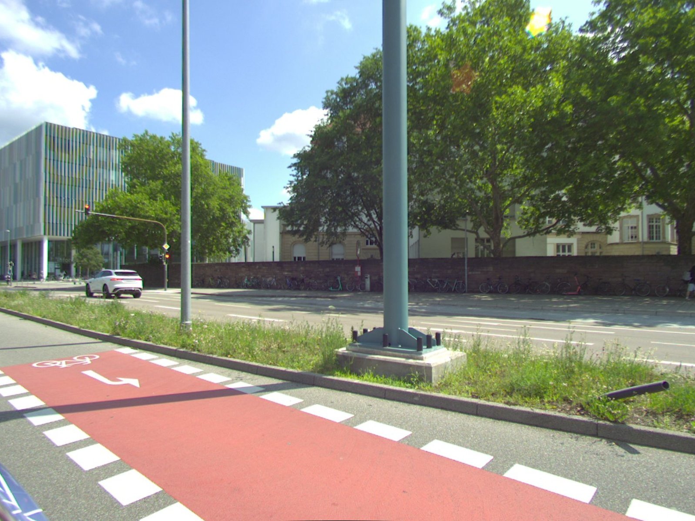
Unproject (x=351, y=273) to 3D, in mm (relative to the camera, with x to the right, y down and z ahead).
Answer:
(256, 950, 31667)

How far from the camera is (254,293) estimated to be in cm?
3279

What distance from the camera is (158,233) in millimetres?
39565

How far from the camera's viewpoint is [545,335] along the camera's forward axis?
35.6 ft

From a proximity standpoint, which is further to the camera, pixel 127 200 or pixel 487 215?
pixel 127 200

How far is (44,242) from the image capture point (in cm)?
7697

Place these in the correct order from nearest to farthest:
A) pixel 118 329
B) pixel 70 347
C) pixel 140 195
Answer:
pixel 70 347
pixel 118 329
pixel 140 195

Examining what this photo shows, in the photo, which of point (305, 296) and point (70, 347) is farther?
point (305, 296)

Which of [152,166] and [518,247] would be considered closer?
[518,247]

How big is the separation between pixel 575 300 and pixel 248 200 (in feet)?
115

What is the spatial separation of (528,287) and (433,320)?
13230mm

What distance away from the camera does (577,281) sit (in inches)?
945

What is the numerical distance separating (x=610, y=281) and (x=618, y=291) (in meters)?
0.73

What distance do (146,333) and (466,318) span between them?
11408mm

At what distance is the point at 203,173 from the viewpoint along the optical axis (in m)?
41.5

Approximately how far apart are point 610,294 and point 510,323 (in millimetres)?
13146

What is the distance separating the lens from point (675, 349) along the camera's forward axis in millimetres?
8541

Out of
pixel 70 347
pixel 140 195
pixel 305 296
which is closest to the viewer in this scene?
pixel 70 347

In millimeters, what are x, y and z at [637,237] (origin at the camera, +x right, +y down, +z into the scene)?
(31686, -2461, 47859)

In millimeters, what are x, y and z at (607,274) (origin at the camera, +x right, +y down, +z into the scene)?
(14444, 729, 24301)

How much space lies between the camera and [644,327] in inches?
527

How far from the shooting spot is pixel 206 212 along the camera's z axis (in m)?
42.3

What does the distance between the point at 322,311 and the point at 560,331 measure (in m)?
10.1
